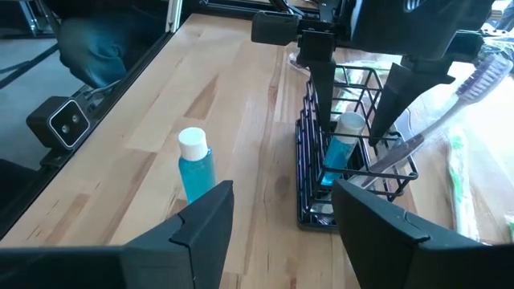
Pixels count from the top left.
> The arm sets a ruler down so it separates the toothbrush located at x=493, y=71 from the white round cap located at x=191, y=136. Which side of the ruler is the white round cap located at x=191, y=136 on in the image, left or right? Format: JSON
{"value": "left"}
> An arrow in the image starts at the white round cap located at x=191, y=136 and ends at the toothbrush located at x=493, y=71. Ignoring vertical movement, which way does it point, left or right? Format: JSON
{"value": "right"}
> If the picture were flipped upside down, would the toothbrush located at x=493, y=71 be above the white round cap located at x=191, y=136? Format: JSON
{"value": "no"}
